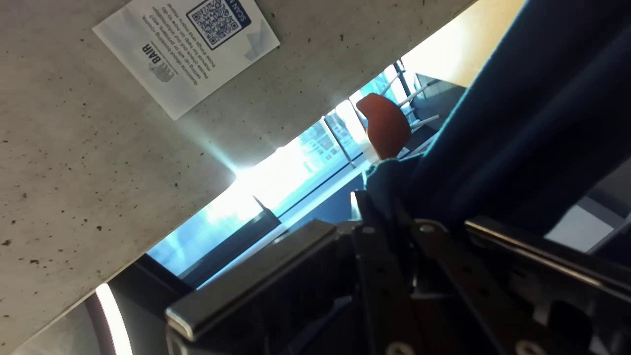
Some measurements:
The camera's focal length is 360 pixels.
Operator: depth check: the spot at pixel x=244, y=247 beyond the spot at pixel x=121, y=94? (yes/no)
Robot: Yes
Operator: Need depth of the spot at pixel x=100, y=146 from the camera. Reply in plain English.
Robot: Roughly 751 millimeters from the viewpoint.
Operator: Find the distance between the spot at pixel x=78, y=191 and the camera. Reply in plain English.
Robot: Roughly 768 millimeters.
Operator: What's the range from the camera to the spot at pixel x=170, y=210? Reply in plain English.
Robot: About 855 millimeters from the camera.
